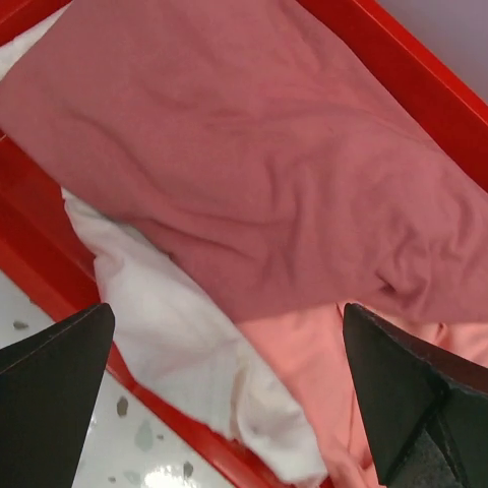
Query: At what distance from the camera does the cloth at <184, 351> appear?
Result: 8.6 in
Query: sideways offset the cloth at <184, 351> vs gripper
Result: left 1.1 in
